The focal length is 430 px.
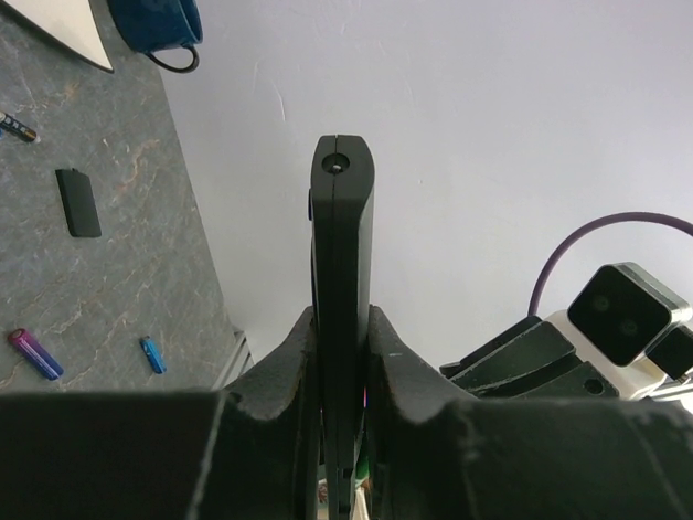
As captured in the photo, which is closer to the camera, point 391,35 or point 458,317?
point 391,35

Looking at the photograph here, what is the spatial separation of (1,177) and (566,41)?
0.786 m

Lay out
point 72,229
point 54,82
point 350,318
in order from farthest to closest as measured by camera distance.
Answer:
point 54,82, point 72,229, point 350,318

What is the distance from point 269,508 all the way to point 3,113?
0.356 m

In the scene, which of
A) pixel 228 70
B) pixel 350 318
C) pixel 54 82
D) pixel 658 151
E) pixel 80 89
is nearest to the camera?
pixel 350 318

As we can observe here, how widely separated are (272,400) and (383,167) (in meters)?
0.698

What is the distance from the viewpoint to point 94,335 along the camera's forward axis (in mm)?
359

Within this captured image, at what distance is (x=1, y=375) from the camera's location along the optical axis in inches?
10.27

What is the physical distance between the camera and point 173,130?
0.661 m

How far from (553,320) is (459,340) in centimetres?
60.3

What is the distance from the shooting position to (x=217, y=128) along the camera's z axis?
0.704m

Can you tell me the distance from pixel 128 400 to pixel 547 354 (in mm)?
213

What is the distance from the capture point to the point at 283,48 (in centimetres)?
69.0

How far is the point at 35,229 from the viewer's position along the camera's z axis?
317mm

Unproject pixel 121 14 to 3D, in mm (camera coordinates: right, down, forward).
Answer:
(-275, -300, 528)

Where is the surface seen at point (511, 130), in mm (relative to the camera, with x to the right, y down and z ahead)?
(283, -221, 736)

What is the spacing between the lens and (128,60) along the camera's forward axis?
21.54 inches

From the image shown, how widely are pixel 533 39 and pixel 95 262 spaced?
0.718 meters

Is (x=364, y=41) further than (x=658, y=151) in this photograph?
No

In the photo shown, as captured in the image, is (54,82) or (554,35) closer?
(54,82)

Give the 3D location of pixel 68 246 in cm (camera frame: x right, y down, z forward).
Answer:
(-22.5, -1.1, 35.1)

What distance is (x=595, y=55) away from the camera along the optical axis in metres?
0.710

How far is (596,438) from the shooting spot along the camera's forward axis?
1.21 inches
